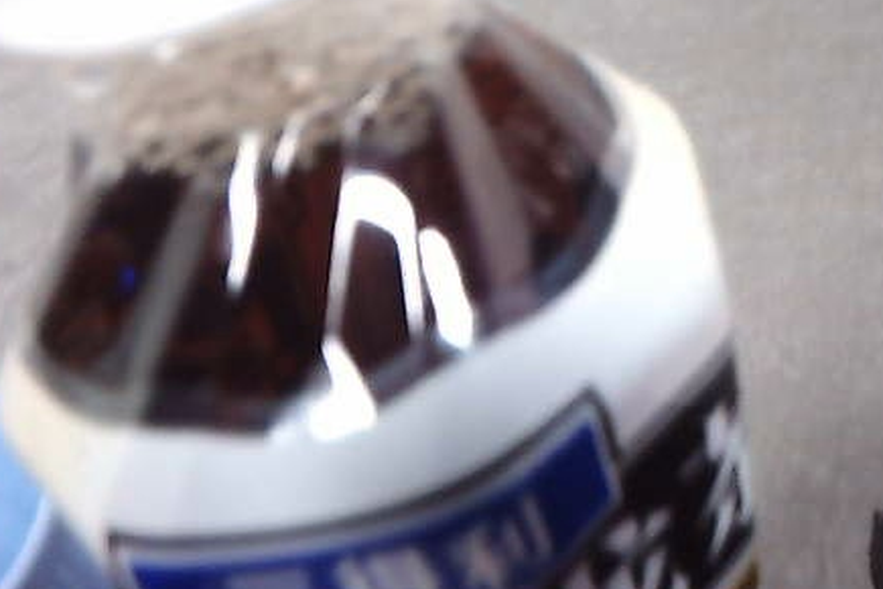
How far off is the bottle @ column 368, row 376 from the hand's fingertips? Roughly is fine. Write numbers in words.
seven centimetres
